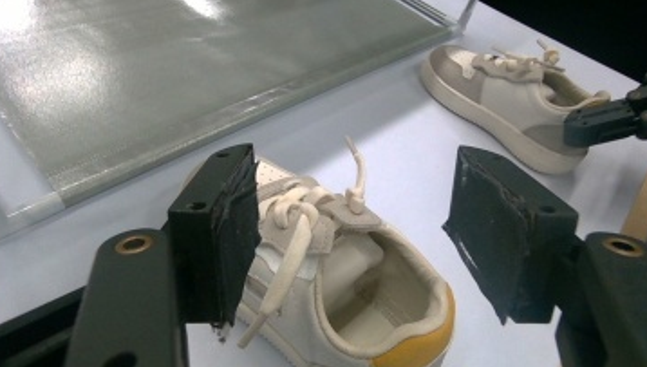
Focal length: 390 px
I want to know how far the spot at (145, 246) is from the camera. Report lengths in millimeters. 73 millimetres
the depth at the spot at (15, 353) (millimeters)? 64 millimetres
The spot at (351, 2) — depth (millimeters)? 458 millimetres
How far is the spot at (351, 2) to the spot at (15, 353) (millimeters)? 469 millimetres
